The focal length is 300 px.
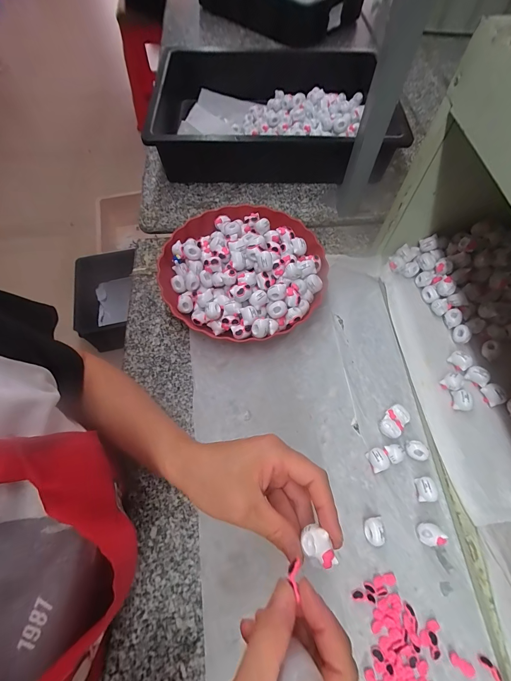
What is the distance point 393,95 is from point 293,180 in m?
0.224

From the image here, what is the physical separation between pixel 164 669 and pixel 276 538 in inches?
8.53

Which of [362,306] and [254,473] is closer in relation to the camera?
[254,473]

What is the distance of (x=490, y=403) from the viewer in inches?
14.81

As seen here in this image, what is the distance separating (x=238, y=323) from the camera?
410mm

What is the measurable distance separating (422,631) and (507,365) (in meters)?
0.331

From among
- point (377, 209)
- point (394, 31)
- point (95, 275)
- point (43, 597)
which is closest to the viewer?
point (43, 597)

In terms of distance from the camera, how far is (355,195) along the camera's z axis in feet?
1.705

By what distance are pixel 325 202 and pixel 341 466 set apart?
0.461 m

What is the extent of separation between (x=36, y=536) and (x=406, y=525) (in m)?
0.351

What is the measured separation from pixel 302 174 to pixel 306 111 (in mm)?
139

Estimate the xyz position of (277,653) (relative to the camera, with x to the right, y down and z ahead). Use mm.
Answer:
(12, 167, 159)

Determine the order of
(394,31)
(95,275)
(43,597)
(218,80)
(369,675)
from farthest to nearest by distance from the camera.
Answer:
(95,275) → (218,80) → (394,31) → (369,675) → (43,597)

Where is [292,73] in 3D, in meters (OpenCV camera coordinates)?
(0.078, -0.570, 0.639)

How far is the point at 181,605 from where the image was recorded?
30.7 centimetres

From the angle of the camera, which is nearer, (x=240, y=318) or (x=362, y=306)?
(x=240, y=318)

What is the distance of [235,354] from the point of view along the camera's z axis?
43.0cm

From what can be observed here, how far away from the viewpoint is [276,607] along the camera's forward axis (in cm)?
17.5

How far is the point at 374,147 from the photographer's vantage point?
1.454ft

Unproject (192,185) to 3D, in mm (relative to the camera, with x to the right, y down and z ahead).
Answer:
(-122, -301, 580)

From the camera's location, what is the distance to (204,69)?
2.085ft

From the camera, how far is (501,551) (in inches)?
12.13
